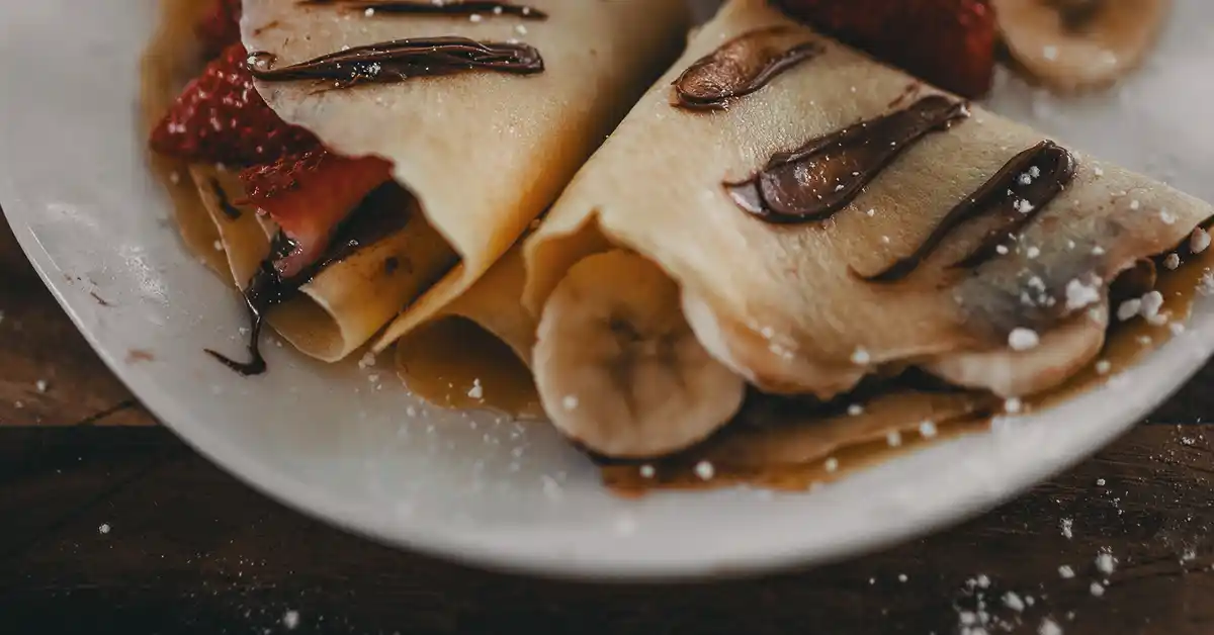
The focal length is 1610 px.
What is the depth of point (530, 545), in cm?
22.3
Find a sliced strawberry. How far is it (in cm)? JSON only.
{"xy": [227, 119], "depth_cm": 27.9}
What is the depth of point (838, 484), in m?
0.23
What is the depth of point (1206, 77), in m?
0.29
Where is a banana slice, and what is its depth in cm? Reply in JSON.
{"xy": [627, 363], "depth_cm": 24.1}
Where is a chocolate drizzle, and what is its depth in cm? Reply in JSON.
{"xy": [403, 61], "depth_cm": 26.4}
